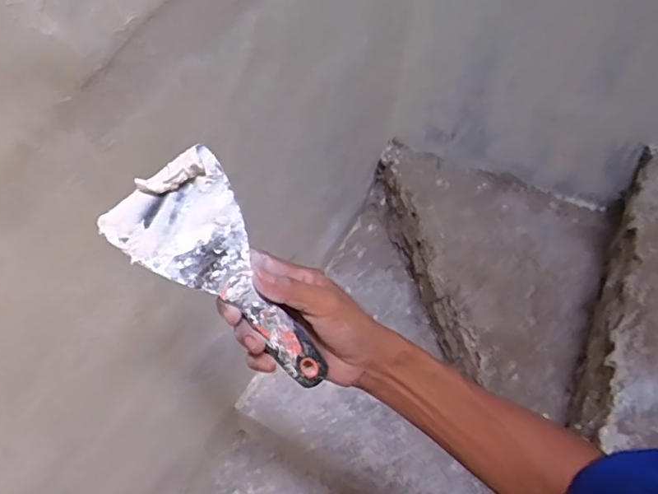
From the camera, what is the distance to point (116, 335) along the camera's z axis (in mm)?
695

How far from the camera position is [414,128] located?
149.4 cm

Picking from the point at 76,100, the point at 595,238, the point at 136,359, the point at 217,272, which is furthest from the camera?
the point at 595,238

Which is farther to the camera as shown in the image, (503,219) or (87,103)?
(503,219)

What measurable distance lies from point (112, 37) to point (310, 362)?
1.097ft

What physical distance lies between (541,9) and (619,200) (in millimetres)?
574

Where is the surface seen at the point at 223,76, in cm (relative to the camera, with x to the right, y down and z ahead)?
(-13.3, -21.4, 66.1)

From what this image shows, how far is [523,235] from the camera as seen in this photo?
4.774 ft

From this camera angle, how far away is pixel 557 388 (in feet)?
3.770

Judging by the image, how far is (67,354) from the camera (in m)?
0.616

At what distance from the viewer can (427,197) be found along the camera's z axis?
1.481m

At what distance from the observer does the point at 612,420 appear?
879 millimetres

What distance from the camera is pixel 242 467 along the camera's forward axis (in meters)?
1.425

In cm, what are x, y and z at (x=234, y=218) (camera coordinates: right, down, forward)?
(-7.3, -2.2, 40.5)

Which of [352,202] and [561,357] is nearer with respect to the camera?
[561,357]

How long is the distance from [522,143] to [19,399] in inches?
49.79

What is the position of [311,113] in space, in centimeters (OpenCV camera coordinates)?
(-3.4, -25.0, 98.8)

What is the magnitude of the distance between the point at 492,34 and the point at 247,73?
742 mm

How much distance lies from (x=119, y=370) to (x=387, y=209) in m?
0.992

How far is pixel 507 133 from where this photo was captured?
1.410 meters

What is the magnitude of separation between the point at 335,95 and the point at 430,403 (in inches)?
30.35

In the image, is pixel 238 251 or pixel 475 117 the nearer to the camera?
pixel 238 251

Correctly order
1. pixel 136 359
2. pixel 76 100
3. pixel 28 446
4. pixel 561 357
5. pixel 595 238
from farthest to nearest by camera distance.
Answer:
pixel 595 238 > pixel 561 357 > pixel 136 359 > pixel 28 446 > pixel 76 100
